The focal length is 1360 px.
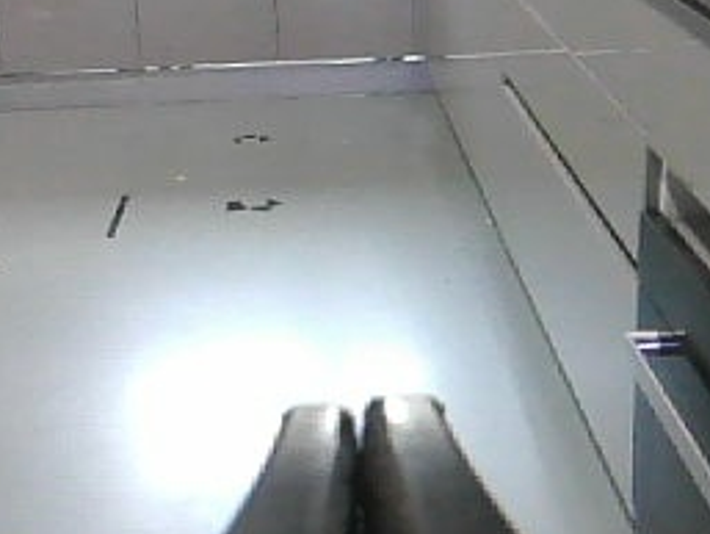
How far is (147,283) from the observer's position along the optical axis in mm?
2677

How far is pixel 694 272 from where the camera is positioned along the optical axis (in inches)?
52.88

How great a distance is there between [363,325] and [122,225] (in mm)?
781

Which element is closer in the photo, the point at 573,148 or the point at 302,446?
the point at 302,446

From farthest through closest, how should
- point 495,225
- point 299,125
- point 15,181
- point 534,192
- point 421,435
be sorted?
point 299,125, point 15,181, point 495,225, point 534,192, point 421,435

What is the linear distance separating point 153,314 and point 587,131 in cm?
104.4

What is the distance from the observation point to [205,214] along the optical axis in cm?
304.0

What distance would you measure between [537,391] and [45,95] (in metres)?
2.23

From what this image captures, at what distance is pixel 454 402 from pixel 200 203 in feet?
3.78

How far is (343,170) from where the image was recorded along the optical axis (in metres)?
3.31

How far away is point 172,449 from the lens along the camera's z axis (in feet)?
6.74

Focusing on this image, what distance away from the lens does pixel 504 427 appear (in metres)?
2.08

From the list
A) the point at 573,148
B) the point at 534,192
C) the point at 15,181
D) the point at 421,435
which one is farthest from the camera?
the point at 15,181

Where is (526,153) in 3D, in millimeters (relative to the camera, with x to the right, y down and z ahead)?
(290, -192, 2304)

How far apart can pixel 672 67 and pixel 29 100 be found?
2.92 m

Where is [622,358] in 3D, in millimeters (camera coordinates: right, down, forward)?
(330, 111, 1703)

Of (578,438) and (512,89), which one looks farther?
(512,89)

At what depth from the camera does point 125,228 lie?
2.98m

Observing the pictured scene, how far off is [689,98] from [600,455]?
2.391ft

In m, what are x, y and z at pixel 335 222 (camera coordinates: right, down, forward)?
(-0.043, -0.096, 2.970)

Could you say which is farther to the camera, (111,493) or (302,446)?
(111,493)

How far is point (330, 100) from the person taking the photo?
3.87m

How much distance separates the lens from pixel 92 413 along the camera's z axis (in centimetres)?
217.1
